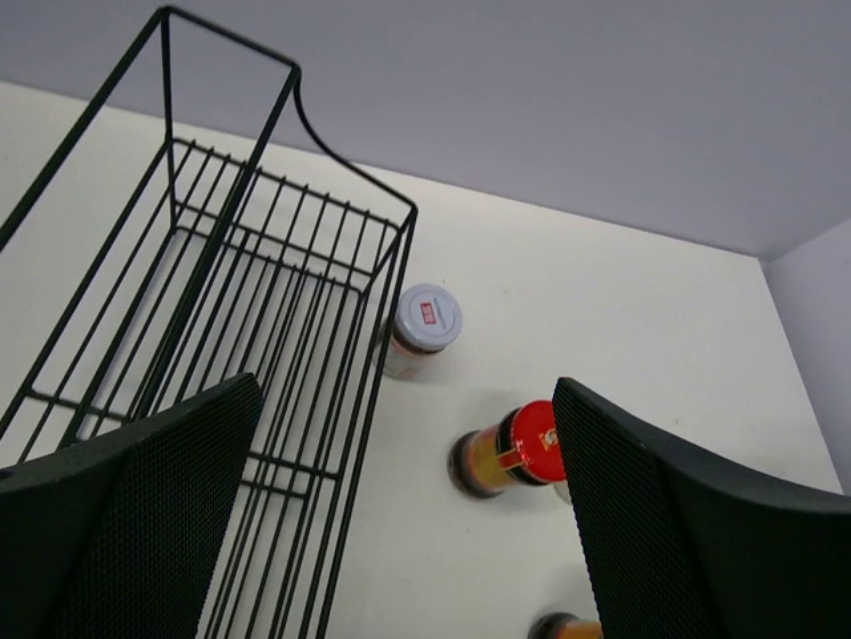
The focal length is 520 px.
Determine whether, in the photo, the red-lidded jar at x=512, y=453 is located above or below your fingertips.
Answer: Below.
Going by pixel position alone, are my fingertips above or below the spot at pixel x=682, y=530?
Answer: Above.
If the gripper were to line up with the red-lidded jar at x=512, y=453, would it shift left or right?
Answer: Right.
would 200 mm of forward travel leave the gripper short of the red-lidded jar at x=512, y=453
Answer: No.
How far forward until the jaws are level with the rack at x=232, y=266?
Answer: 27.8 cm.
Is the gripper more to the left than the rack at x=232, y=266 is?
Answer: No.
